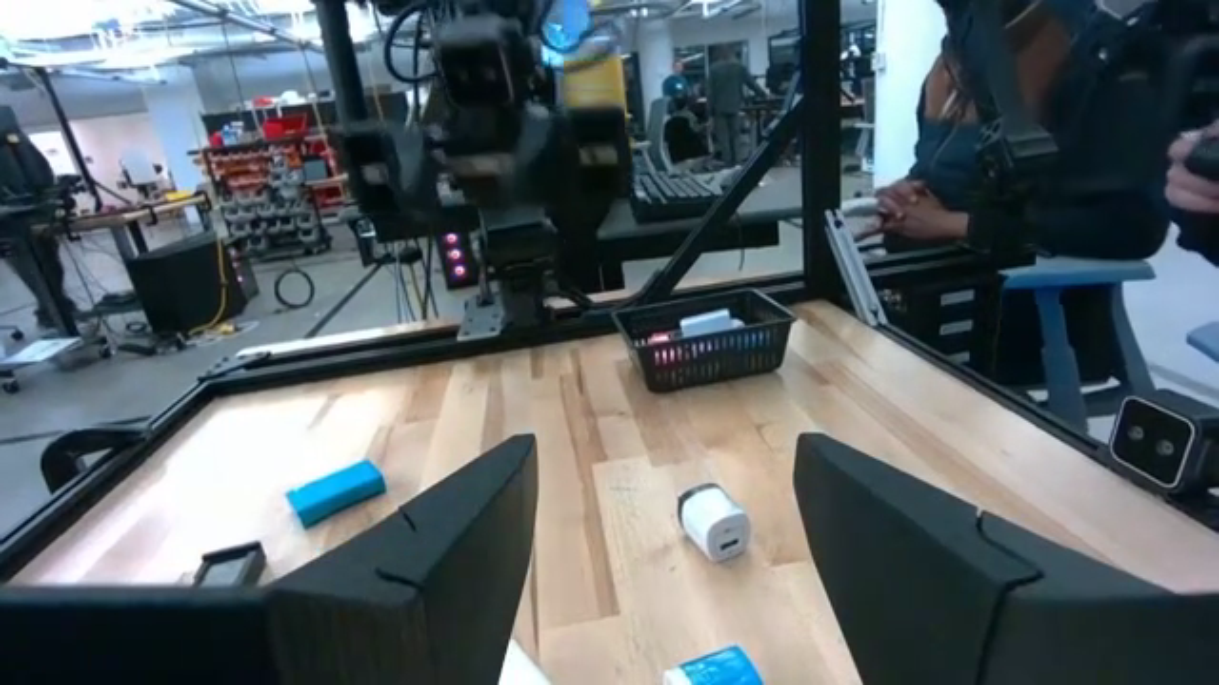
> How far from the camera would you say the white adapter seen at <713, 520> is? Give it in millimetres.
~345 millimetres.
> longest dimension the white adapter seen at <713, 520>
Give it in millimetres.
~47 millimetres.
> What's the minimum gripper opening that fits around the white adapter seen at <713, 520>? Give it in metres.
~0.032 metres.
